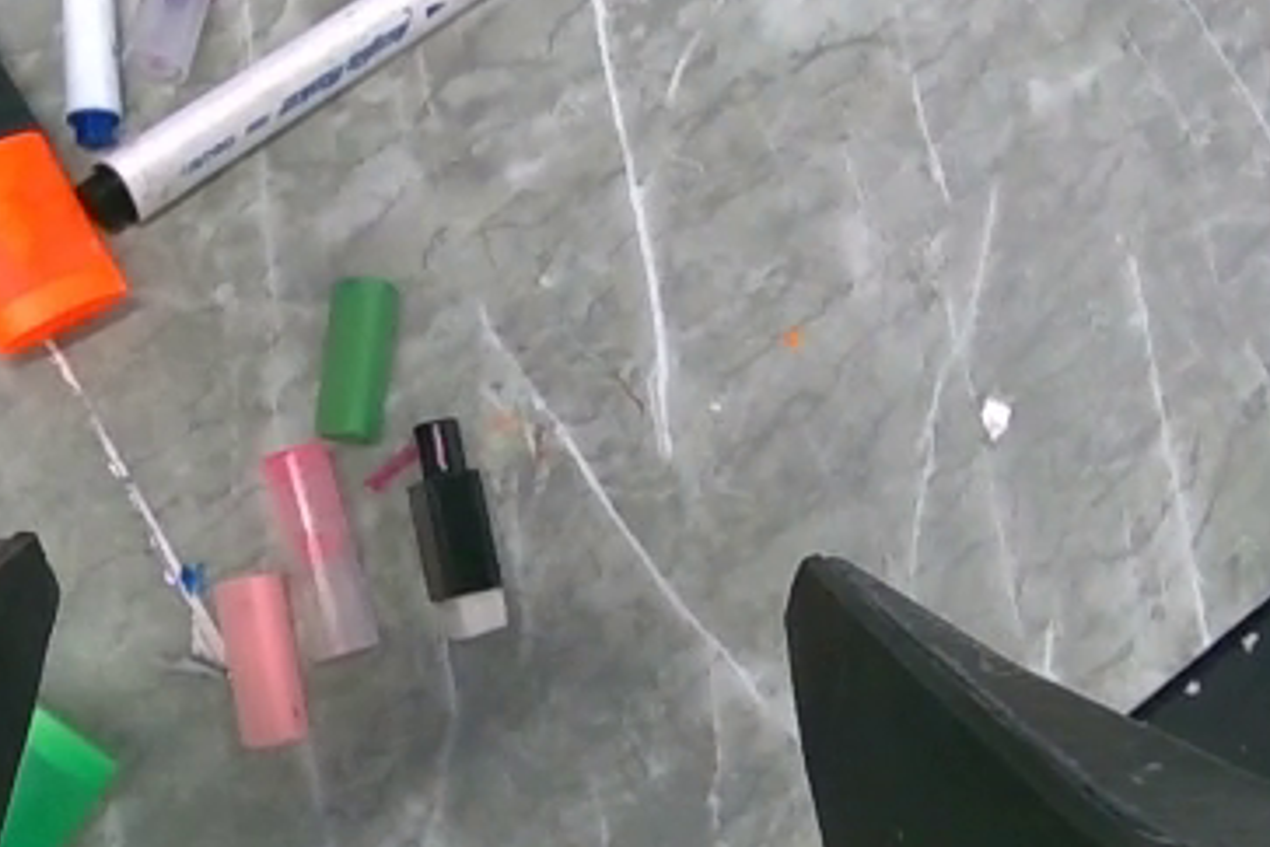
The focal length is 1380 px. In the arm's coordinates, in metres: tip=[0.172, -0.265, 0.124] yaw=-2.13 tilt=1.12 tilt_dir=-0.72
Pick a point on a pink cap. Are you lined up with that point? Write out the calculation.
Pink cap: pixel (253, 603)
Spot straight below the gripper: (258, 628)
Offset right in the image ≈ -0.001 m
Offset up in the image ≈ 0.004 m
Image right, in the arm's axes = (cos(yaw), sin(yaw)) = (cos(-2.13), sin(-2.13)) = (-0.531, -0.848)
Image up, in the arm's axes = (-sin(yaw), cos(yaw)) = (0.848, -0.531)
Move = offset right × image right + offset up × image up = -0.001 × (-0.531, -0.848) + 0.004 × (0.848, -0.531) = (0.004, -0.001) m
Target = tip + move = (0.172, -0.265) + (0.004, -0.001) = (0.176, -0.266) m
Distance to move = √(0.004² + (-0.001)²) = 0.004 m
Lined up (within 0.02 m)? 0.004 < 0.02, so yes
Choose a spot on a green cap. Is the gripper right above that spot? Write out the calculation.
Green cap: pixel (362, 306)
Spot straight below the gripper: (258, 628)
Offset right in the image ≈ 0.016 m
Offset up in the image ≈ 0.059 m
Image right, in the arm's axes = (cos(yaw), sin(yaw)) = (cos(-2.13), sin(-2.13)) = (-0.531, -0.848)
Image up, in the arm's axes = (-sin(yaw), cos(yaw)) = (0.848, -0.531)
Move = offset right × image right + offset up × image up = 0.016 × (-0.531, -0.848) + 0.059 × (0.848, -0.531) = (0.042, -0.045) m
Target = tip + move = (0.172, -0.265) + (0.042, -0.045) = (0.214, -0.310) m
Distance to move = √(0.042² + (-0.045)²) = 0.062 m
Lined up (within 0.02 m)? 0.062 ≥ 0.02, so no
